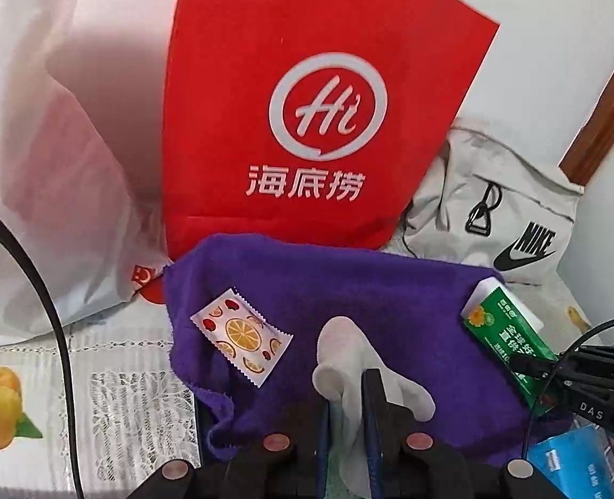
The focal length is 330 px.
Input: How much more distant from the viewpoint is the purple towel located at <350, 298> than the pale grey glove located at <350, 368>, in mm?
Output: 194
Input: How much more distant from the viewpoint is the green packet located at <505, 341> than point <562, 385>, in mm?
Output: 81
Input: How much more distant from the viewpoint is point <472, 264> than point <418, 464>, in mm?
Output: 295
